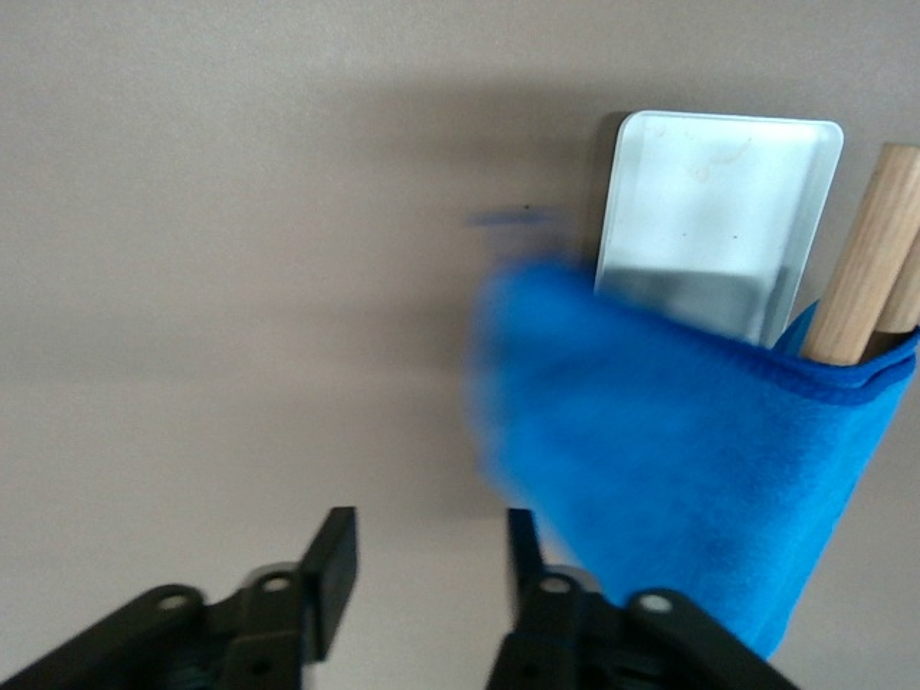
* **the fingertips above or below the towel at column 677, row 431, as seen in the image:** below
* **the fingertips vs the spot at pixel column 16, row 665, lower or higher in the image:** higher
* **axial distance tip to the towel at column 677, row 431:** 2.4 in
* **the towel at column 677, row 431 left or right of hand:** right
